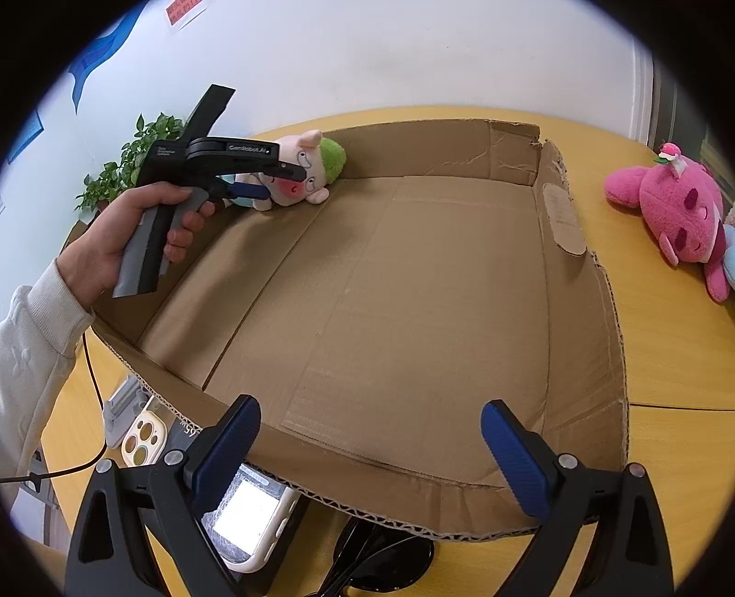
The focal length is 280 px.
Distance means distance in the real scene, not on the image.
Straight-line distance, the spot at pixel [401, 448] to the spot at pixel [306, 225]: 0.263m.
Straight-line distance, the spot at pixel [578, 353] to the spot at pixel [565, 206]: 0.103m.
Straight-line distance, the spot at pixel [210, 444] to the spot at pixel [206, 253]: 0.345m.
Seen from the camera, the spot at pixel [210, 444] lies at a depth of 0.072m.
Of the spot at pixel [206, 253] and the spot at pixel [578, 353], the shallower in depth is the spot at pixel [578, 353].
